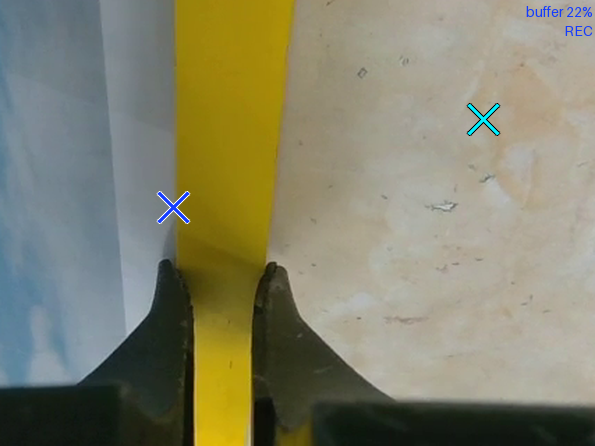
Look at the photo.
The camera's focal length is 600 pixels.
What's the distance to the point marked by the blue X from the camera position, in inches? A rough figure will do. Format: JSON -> {"value_in": 5}
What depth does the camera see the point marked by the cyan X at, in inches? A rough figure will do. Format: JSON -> {"value_in": 5}
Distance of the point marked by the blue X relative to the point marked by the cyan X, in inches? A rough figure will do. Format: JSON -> {"value_in": 3}
